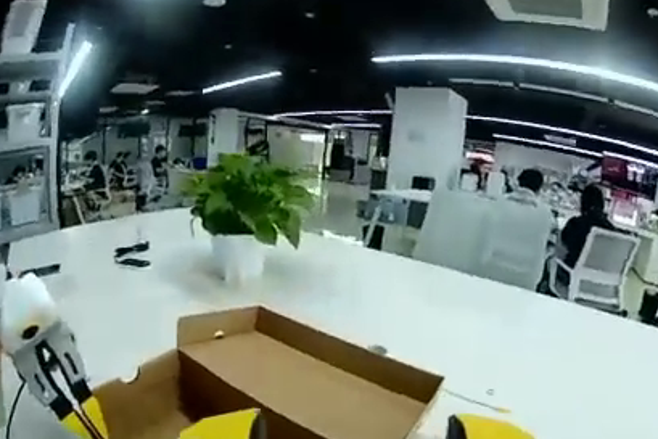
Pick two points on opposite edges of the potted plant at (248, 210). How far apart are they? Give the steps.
Actual size ≈ 25.9 cm
Endpoints: (207, 231), (301, 185)
Size in the image = √((301 - 207)² + (231 - 185)²) = 105 px
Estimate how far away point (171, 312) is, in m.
0.646
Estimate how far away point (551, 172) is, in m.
4.785
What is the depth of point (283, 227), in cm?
82.1
